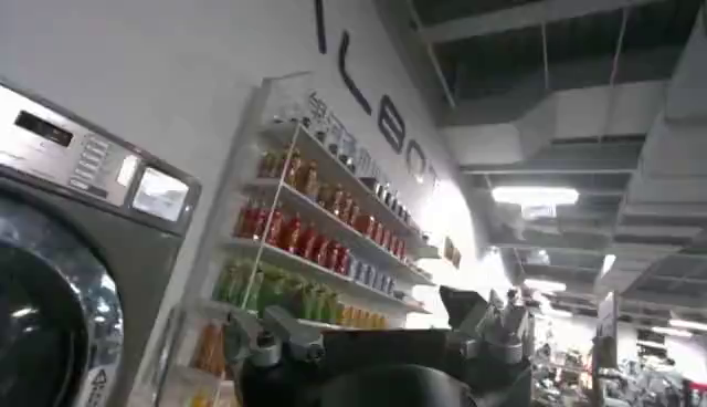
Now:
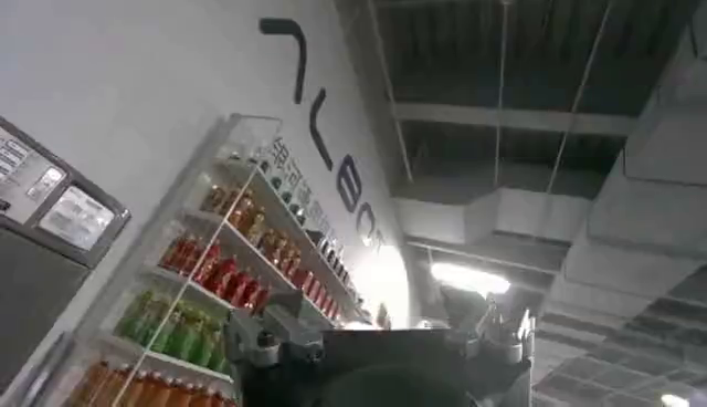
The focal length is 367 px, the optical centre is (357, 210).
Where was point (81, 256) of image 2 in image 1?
[170, 226]
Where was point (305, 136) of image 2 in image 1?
[338, 86]
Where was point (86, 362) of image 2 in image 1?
[198, 326]
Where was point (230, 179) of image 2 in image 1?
[277, 143]
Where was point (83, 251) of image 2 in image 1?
[171, 222]
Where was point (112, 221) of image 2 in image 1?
[188, 193]
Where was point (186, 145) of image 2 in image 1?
[229, 119]
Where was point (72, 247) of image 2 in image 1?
[161, 220]
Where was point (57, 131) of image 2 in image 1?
[119, 131]
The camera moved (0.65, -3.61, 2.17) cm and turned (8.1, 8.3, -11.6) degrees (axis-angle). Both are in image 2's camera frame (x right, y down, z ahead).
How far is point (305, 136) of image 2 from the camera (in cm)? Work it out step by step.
Same point in image 1: (338, 86)
Lens distortion: small
Without the rotation = (338, 86) rotated by (-8.1, -8.3, 11.6) degrees = (306, 134)
Parallax in y = 134 - 136 = -2 px, too small to triangulate
Depth ≈ 307.0 cm
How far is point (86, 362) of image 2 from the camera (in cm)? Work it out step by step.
Same point in image 1: (198, 326)
Lens distortion: small
Without the rotation = (198, 326) rotated by (-8.1, -8.3, 11.6) degrees = (90, 353)
Parallax in y = 353 - 362 = -9 px, too small to triangulate
Depth ≈ 156.7 cm
